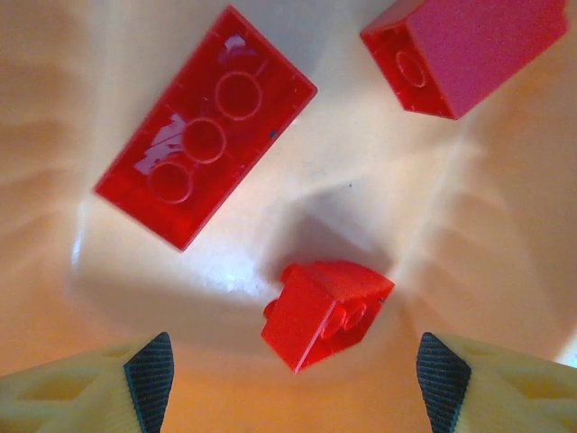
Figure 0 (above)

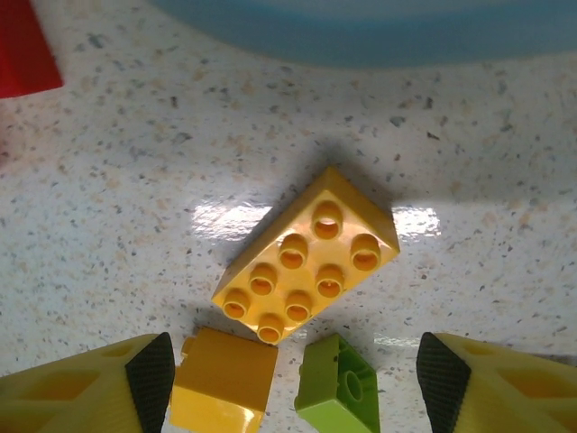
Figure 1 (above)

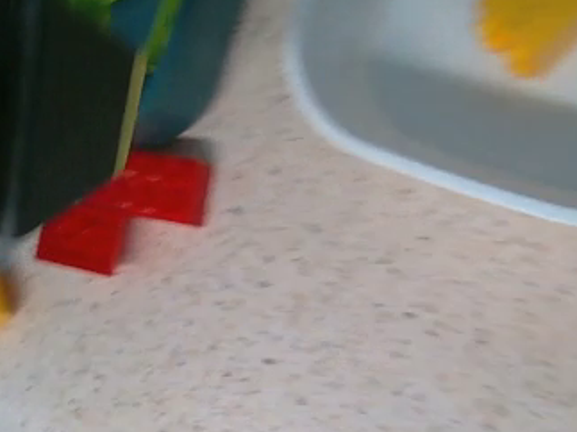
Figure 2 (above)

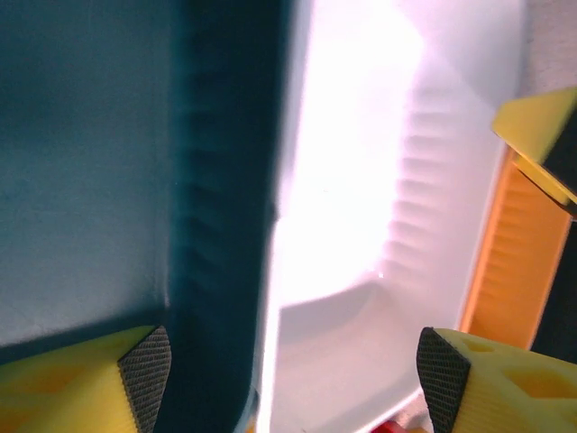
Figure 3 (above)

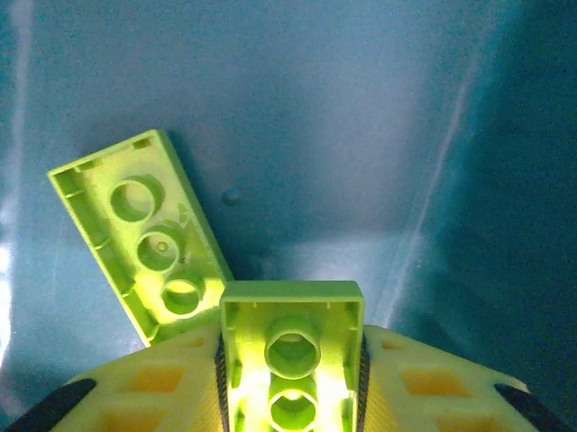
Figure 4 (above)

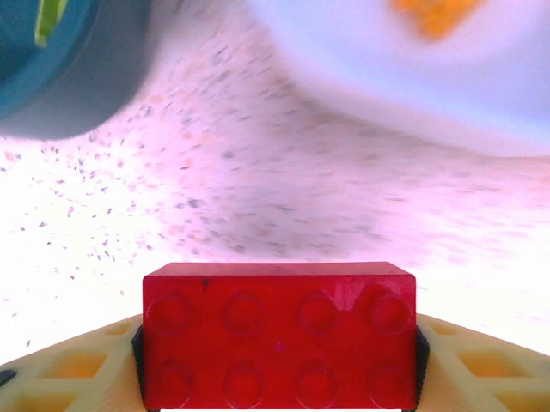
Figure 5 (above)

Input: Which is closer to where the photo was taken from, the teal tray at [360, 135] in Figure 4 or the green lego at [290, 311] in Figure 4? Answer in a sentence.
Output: It's the green lego.
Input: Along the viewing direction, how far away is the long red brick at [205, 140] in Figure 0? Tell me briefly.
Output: Around 0.10 meters.
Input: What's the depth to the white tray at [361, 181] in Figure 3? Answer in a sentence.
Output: The camera is 0.23 meters from the white tray at [361, 181] in Figure 3.
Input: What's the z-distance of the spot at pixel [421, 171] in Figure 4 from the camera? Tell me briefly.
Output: Depth: 0.11 meters.
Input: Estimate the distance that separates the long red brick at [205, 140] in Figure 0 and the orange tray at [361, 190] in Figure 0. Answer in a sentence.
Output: The distance is about 0.06 meters.
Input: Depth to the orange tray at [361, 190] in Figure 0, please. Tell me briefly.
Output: Somewhere near 0.14 meters.
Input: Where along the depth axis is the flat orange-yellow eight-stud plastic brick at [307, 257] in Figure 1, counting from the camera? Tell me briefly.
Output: Close to 0.11 meters.
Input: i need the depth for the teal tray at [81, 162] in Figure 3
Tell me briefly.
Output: Depth: 0.14 meters.
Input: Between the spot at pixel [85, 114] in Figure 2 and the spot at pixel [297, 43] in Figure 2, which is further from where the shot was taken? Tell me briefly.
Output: Farther: the spot at pixel [297, 43] in Figure 2
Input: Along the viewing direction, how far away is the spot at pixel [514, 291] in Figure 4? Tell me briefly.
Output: Around 0.09 meters.
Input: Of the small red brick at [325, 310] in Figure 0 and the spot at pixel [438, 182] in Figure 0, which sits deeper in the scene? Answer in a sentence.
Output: The spot at pixel [438, 182] in Figure 0 lies farther out.
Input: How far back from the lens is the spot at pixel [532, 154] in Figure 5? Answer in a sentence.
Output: The depth is 0.15 meters.
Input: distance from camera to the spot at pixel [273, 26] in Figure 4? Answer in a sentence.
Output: The depth is 0.10 meters.
